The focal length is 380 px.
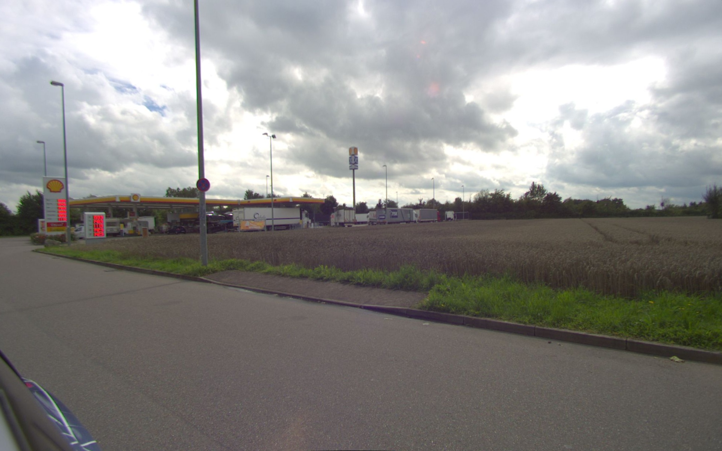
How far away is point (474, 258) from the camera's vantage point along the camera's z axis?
24.9ft

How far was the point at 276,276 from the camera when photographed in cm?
996

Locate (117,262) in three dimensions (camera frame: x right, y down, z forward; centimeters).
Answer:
(-1012, 158, 1598)

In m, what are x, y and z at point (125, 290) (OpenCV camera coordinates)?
(-5.85, 1.63, 9.55)

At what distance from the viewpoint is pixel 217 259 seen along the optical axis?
12.1 metres

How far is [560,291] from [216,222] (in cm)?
6166

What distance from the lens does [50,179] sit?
4138cm

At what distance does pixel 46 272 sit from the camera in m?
14.3

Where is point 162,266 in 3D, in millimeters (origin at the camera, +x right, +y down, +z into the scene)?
(-6703, 1433, 13035)

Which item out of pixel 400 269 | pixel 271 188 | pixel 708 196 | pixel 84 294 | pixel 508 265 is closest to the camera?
pixel 508 265

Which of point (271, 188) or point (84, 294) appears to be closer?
point (84, 294)

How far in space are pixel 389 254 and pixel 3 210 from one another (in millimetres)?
98015

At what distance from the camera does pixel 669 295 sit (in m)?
5.34

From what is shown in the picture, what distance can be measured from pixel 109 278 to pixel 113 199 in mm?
48199

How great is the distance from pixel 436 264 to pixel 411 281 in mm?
760

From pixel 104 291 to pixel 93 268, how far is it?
24.7 feet

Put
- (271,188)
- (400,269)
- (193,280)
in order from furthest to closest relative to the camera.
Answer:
1. (271,188)
2. (193,280)
3. (400,269)

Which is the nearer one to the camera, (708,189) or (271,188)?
(271,188)

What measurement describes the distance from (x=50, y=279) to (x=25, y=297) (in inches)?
159

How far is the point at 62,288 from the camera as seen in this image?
10011 mm

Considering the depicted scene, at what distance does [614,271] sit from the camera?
595 cm

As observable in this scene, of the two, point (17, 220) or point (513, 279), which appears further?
point (17, 220)

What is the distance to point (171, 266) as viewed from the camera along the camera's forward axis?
1233cm
